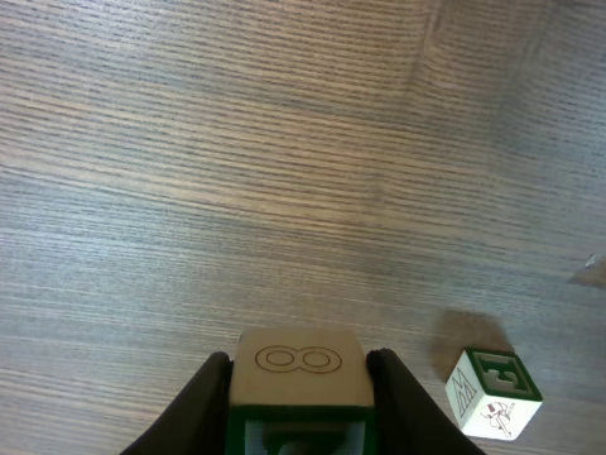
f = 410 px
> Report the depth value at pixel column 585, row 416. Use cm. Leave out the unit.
24
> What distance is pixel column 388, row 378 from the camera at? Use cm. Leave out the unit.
8
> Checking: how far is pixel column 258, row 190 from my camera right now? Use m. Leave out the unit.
0.17
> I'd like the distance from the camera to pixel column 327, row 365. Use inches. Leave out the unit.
3
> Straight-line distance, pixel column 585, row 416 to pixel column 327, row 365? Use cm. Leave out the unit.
23
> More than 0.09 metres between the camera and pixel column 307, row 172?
yes
